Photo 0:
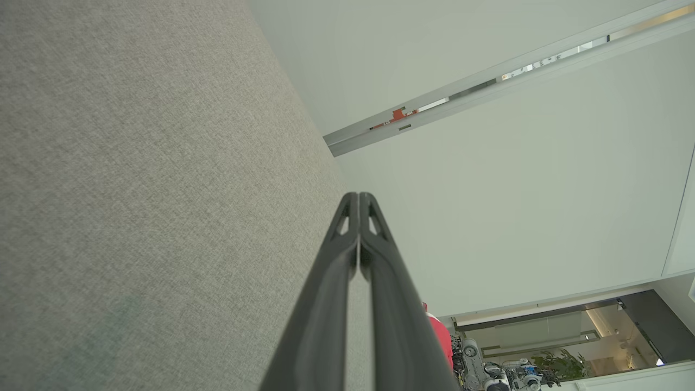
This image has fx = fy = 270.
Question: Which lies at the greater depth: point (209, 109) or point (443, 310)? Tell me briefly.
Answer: Probably point (443, 310).

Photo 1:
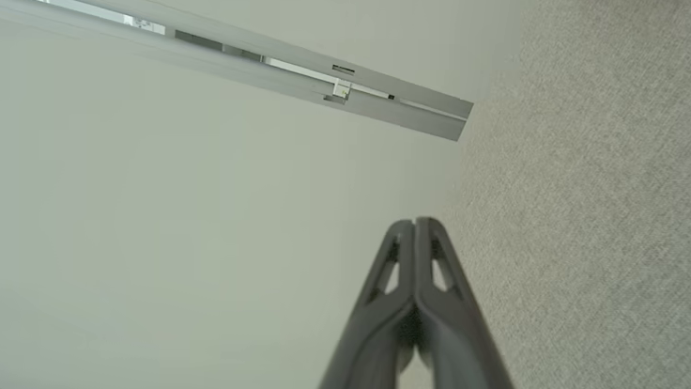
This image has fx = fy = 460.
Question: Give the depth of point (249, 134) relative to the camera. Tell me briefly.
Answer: It's roughly 82.8 centimetres from the lens.

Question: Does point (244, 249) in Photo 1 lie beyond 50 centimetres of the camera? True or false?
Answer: True.

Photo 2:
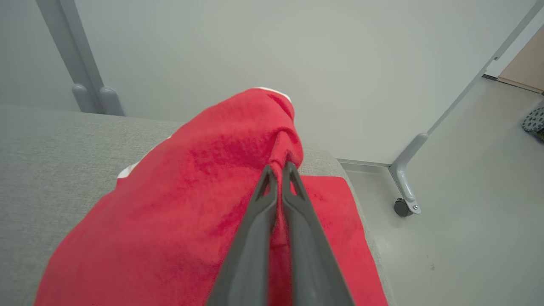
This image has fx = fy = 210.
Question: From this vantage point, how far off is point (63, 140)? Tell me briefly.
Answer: That's 24.3 centimetres.

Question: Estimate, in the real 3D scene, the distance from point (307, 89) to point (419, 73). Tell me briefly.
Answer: Around 29.6 centimetres.

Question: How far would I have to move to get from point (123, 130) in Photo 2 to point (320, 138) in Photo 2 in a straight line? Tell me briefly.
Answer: Roughly 54.8 centimetres.

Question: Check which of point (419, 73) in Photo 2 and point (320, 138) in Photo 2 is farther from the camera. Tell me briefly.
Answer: The more distant is point (320, 138) in Photo 2.

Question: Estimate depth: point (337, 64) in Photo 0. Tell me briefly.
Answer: 67.9 centimetres from the camera.

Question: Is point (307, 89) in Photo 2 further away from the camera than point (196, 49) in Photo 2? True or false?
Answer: True.

